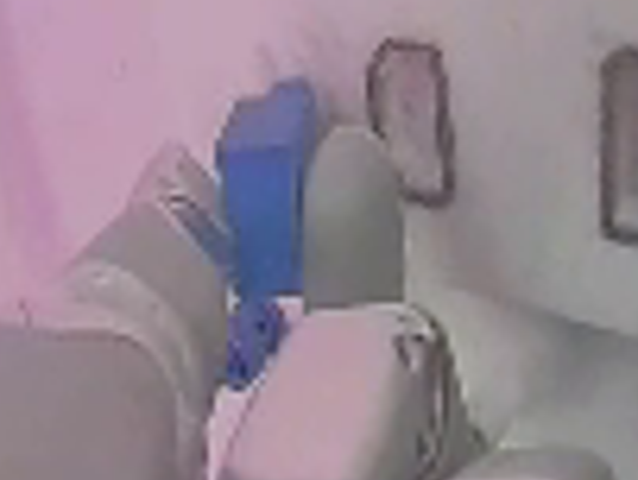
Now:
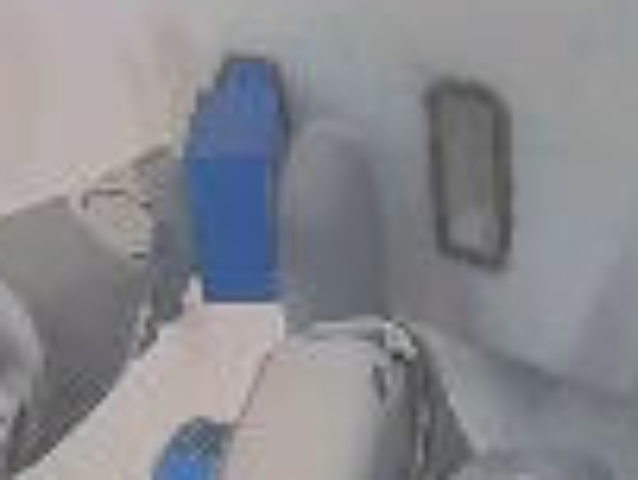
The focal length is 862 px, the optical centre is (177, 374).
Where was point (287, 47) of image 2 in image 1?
[450, 26]
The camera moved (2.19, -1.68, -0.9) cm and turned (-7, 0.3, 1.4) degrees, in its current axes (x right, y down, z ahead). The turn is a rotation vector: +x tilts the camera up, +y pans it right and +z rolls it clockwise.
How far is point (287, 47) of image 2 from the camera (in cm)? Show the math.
Same point in image 1: (450, 26)
Lens distortion: too large to triangulate
Depth: about 12.2 cm
